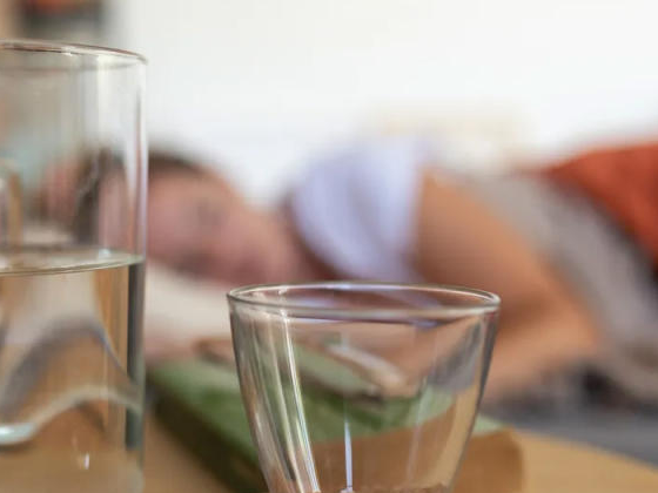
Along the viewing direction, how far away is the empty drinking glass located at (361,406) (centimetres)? approx. 42.9 cm
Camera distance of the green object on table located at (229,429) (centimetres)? approx. 56.9 cm
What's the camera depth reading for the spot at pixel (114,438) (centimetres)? approx. 50.3 cm
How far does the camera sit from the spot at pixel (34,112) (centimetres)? approx. 52.6 cm
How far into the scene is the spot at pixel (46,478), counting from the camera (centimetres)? approx. 51.5 cm
